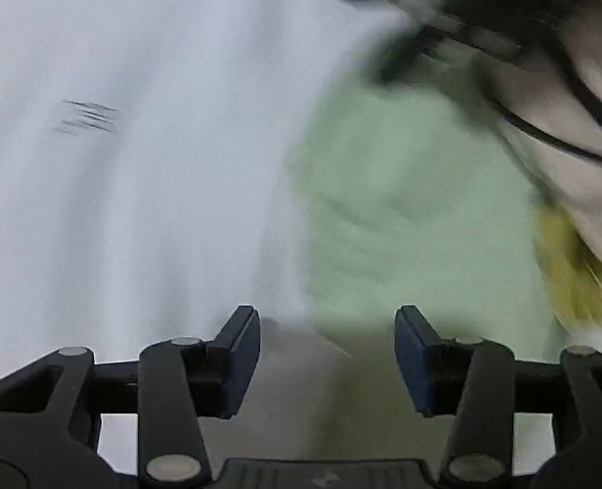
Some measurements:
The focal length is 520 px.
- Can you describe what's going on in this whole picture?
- A dark two-fingered gripper is held open over some soft, wrinkled fabric, with a white area on one side and a pale green area on the other. Blurry dark shapes, including what look like cables, and a patch of yellow show near the right side. The picture is quite blurry overall.
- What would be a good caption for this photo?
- An open gripper reaches over soft white and pale green cloth.
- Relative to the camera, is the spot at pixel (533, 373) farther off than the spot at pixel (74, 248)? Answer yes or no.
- no
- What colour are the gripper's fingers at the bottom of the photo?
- Black or very dark
